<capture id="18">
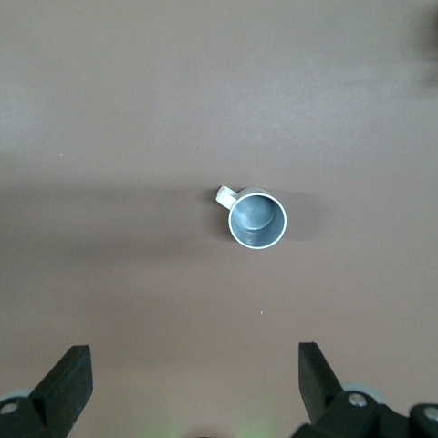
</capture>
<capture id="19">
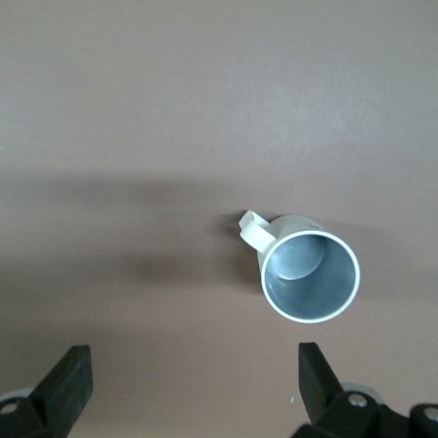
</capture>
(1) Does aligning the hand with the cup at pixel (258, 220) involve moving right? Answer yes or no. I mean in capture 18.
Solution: yes
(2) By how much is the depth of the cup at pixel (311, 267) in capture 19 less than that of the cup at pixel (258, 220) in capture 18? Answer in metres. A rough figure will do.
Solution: 0.21 m
